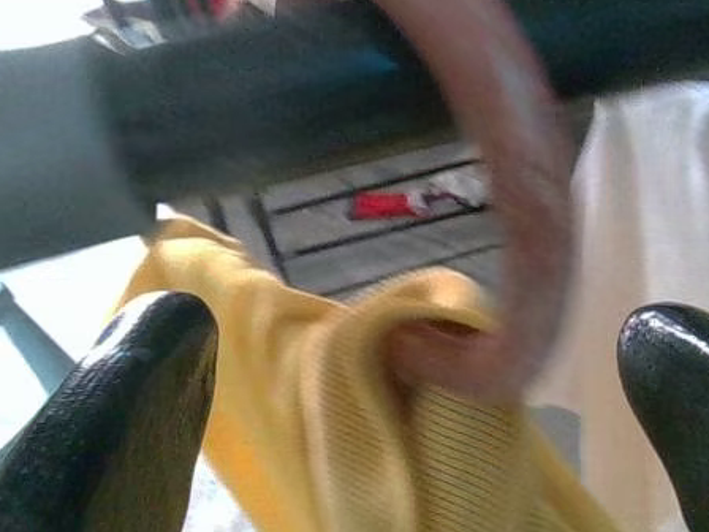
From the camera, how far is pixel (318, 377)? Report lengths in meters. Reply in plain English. Pixel (318, 377) has a depth from the camera of 0.093 m.
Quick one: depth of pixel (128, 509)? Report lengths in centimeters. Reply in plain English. Looking through the camera, pixel (128, 509) is about 6.7 cm away.
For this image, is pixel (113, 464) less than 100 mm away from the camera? Yes.
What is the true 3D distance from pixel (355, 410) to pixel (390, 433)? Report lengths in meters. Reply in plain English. Pixel (355, 410) and pixel (390, 433) sit about 0.006 m from each other.
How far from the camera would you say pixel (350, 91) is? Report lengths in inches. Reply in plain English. The camera is separated from pixel (350, 91) by 3.0 in.
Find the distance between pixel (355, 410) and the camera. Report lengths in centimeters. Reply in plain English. Measured from the camera, pixel (355, 410) is 8.9 cm away.
